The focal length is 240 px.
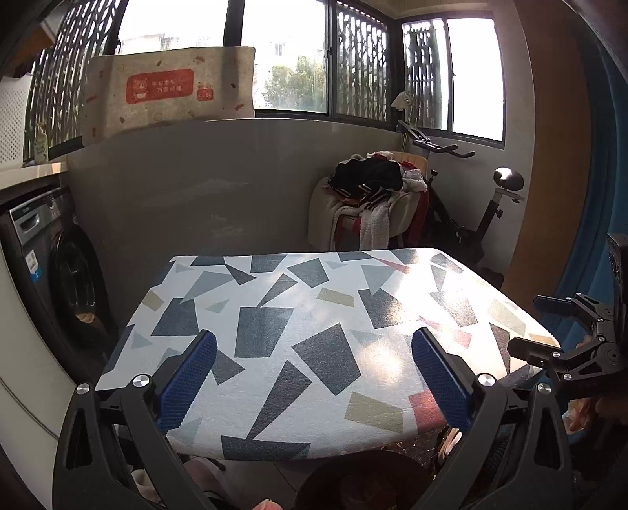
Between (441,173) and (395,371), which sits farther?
(441,173)

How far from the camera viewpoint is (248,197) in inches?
49.42

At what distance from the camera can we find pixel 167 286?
0.55 meters

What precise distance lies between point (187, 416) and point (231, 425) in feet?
0.23

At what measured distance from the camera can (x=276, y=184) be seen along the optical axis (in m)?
1.32

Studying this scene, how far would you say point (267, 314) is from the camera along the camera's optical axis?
489 millimetres

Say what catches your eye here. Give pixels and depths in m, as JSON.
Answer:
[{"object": "table", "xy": [314, 314], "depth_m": 0.493}]

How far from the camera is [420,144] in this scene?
1.22m

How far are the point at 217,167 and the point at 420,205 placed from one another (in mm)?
1116

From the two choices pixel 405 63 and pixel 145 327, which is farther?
pixel 405 63

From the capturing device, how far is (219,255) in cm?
128.8

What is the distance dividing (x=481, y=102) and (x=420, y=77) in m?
0.64

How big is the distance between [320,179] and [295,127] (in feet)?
1.23

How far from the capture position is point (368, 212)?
120.4 centimetres

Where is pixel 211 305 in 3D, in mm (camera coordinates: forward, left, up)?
(506, 227, -102)

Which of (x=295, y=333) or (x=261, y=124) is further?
(x=261, y=124)

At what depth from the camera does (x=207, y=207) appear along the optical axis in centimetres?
114.4

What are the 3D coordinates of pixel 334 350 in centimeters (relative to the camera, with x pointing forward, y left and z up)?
(40.2, -4.0, -15.8)
